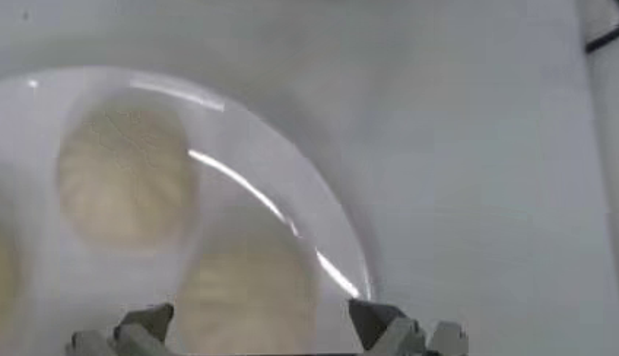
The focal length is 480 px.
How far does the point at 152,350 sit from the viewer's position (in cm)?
15.5

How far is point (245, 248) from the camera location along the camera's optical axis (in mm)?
298

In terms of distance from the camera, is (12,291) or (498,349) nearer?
(12,291)

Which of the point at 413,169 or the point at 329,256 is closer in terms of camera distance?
the point at 329,256

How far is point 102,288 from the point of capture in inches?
10.53

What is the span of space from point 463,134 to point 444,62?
0.201 feet

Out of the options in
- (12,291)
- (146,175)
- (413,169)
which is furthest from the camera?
(413,169)

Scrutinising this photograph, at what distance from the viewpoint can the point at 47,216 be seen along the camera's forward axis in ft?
0.881

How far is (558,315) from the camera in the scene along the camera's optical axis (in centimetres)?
35.0

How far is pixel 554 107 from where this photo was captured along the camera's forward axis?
1.344ft

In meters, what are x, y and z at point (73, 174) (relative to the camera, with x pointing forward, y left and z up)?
(0.276, 0.143, 0.003)

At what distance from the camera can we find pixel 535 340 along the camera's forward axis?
1.112ft

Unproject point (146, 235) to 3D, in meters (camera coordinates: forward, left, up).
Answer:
(0.282, 0.100, -0.035)

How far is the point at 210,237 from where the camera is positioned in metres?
0.294

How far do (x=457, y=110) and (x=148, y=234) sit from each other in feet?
0.808

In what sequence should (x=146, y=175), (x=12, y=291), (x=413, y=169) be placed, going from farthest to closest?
(x=413, y=169) → (x=146, y=175) → (x=12, y=291)

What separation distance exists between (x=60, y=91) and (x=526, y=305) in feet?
1.105

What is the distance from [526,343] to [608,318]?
2.76 inches

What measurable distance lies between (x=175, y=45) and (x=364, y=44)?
0.463 feet

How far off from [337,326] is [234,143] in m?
0.131

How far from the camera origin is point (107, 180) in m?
0.282

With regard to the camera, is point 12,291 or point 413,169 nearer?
point 12,291

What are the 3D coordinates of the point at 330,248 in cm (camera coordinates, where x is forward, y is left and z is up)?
(30.5, -1.2, -4.5)
